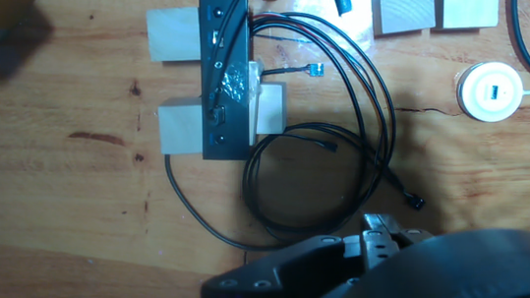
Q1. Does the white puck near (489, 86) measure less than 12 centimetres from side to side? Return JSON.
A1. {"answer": true}

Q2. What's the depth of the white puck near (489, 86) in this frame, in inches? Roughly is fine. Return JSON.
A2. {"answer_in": 17}

